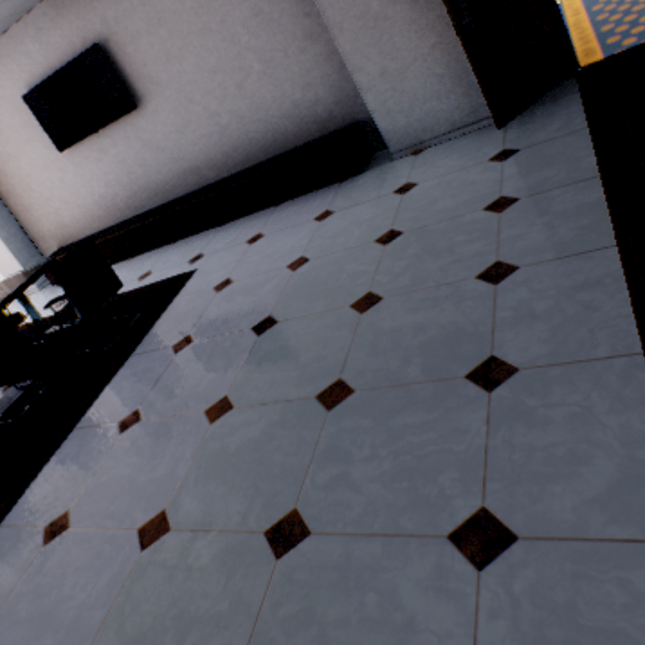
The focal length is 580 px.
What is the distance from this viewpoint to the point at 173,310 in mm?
4840

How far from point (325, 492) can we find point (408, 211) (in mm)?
2379

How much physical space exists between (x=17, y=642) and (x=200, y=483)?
1.01m

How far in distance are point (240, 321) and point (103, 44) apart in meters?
3.80

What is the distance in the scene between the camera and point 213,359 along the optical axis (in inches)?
151

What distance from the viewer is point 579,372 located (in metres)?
2.42

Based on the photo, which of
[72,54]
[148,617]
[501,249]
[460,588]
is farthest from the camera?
[72,54]

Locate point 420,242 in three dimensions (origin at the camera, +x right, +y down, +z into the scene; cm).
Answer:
(61, -54, 380)

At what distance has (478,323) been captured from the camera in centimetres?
291

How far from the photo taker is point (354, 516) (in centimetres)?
235

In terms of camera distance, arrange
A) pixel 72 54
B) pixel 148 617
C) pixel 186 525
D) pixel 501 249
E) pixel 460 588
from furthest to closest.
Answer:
pixel 72 54 → pixel 501 249 → pixel 186 525 → pixel 148 617 → pixel 460 588

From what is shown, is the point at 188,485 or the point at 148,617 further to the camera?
the point at 188,485

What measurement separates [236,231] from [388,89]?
2.02 m

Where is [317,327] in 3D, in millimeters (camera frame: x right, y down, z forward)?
(-48, 5, 3548)

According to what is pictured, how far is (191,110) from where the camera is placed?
588cm

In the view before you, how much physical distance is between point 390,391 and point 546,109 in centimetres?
300

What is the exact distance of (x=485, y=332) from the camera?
9.30 ft

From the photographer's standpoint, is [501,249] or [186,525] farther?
[501,249]

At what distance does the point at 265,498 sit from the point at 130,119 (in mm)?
5065

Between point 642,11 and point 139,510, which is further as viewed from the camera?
point 642,11

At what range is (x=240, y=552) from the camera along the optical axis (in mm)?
2452

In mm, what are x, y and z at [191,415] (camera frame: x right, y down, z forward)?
(-779, 521, 3410)

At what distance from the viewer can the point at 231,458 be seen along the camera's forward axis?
2938 millimetres
